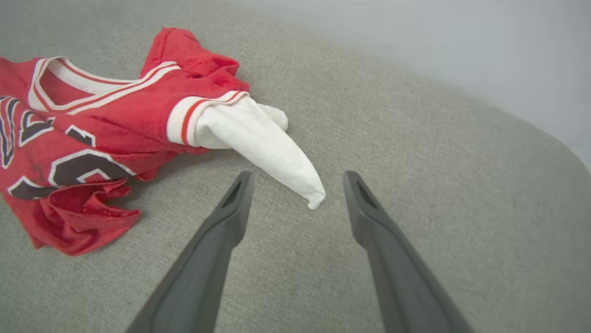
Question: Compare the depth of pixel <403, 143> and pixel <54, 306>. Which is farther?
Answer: pixel <403, 143>

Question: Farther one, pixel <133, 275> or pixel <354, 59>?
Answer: pixel <354, 59>

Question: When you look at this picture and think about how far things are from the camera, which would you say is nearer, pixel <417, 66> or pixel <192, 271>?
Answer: pixel <192, 271>

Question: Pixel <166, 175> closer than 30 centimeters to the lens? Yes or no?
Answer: Yes.

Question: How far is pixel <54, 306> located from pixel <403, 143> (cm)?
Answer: 33.3

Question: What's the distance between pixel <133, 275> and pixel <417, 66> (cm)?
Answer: 55.6

